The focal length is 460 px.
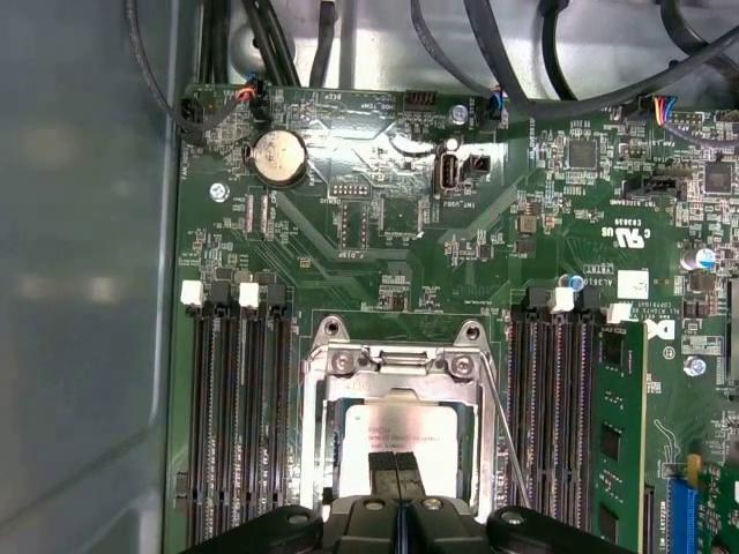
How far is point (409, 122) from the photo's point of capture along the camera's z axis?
0.606 feet

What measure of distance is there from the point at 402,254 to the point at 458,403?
0.203 feet

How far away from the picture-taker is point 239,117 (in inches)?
7.18

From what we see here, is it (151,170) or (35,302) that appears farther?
(151,170)

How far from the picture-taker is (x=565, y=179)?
7.33 inches

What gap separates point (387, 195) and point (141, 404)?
4.71 inches

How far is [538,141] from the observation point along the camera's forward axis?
0.19m

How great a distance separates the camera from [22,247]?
0.332ft

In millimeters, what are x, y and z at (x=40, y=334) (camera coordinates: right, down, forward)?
(-78, 13, 108)

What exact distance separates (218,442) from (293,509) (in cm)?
8.7

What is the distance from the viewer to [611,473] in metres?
0.17

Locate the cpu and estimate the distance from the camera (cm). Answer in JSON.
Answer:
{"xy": [398, 429], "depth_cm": 17.2}

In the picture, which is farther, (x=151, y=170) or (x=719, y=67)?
(x=719, y=67)

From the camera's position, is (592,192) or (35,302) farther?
(592,192)

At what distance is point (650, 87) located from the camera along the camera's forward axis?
6.95 inches

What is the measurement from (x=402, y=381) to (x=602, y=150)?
0.12m

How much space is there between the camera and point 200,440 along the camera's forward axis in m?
0.17

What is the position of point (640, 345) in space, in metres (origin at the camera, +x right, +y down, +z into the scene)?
(0.092, 0.022, 0.154)
